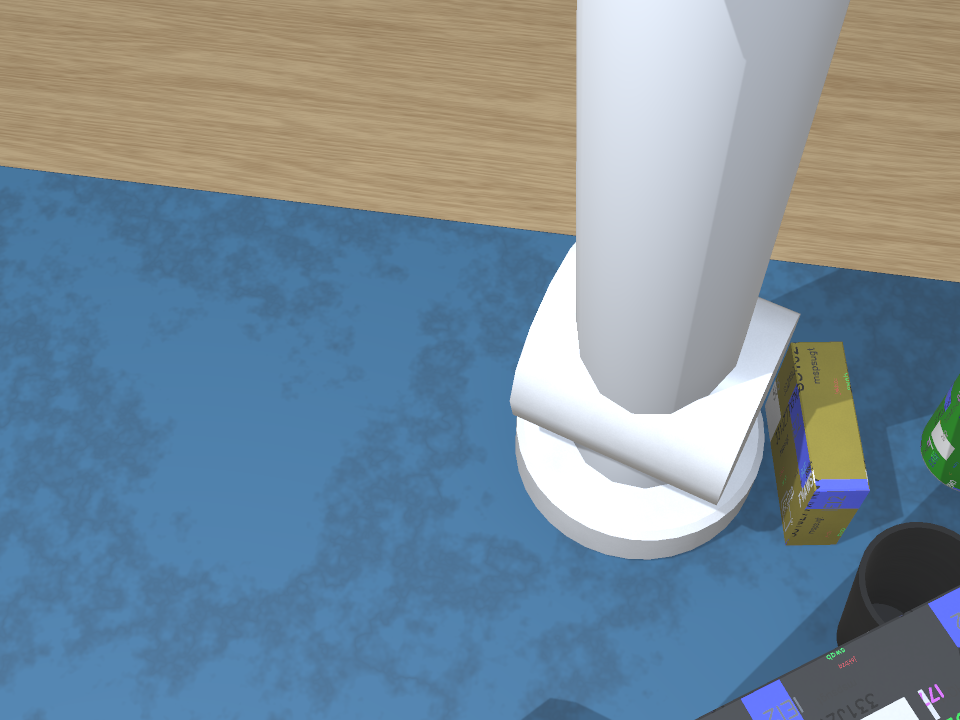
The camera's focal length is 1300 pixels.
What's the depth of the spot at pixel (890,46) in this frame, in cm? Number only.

208.6

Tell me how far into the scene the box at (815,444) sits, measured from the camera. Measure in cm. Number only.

67.1

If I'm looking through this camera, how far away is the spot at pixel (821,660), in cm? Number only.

38.8

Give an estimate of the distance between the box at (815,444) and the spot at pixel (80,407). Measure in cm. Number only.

41.8

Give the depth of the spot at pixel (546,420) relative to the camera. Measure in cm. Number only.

65.6

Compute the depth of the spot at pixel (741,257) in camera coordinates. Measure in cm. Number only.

47.5

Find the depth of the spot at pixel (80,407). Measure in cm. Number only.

76.5

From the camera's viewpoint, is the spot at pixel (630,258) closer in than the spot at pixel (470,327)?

yes

